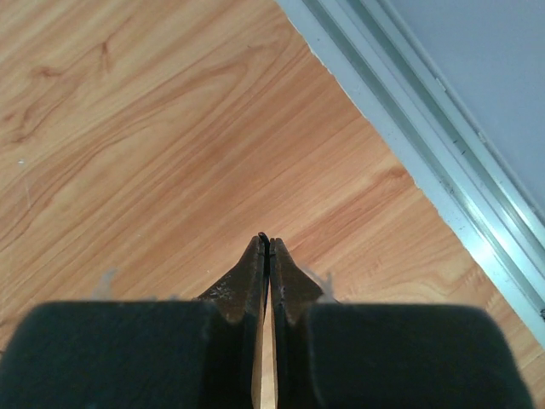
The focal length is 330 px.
* **farthest of the spot at pixel column 229, row 183 and the spot at pixel column 428, row 59:** spot at pixel column 428, row 59
* **the spot at pixel column 401, row 60 range from camera (millimeters):** 252
* **lens-to-spot at pixel column 275, row 82 distance (millimeters):** 205
* **the spot at pixel column 464, row 25 z distance from camera (millimeters):** 248
* **the spot at pixel column 275, row 82 to the spot at pixel column 428, row 59 straight line (millimeters):** 131
* **the spot at pixel column 175, row 291 range from camera (millimeters):** 209
* **the spot at pixel column 444, row 200 distance to camera (millimeters):** 223
